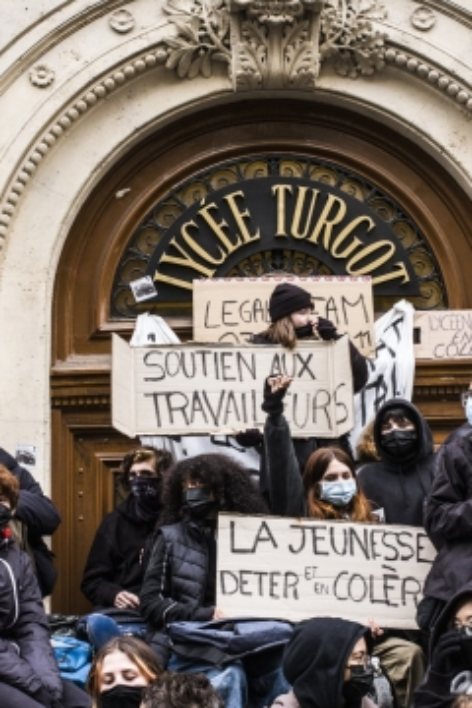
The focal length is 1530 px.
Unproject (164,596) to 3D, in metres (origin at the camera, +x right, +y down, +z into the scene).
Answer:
(-0.35, 1.17, 7.34)

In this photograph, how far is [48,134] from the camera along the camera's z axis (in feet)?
32.5

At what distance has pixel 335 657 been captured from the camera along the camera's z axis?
5.73m

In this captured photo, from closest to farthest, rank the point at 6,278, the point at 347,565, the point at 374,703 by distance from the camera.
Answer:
the point at 374,703 < the point at 347,565 < the point at 6,278

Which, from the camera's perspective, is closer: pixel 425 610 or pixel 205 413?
pixel 425 610

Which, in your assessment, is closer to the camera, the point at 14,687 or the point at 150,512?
the point at 14,687

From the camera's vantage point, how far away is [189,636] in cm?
695

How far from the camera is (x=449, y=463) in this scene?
688 cm

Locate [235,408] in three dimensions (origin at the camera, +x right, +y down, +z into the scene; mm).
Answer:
(-5, 290, 8215)

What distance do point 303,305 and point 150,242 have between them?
2.11 meters

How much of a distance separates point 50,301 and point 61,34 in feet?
5.79

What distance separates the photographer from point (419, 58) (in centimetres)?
1008

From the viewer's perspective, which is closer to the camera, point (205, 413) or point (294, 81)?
point (205, 413)

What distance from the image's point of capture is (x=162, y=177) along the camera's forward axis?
33.8 ft

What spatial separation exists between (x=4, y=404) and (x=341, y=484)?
295cm

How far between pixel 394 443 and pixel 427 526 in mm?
837

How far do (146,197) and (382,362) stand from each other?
2.12 m

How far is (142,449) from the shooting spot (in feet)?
26.9

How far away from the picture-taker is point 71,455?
9764 millimetres

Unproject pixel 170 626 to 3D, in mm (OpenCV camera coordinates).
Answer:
(-305, 1260, 7051)

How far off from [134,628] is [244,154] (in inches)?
155

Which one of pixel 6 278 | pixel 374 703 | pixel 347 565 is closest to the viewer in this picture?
pixel 374 703

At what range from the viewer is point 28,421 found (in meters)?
9.53
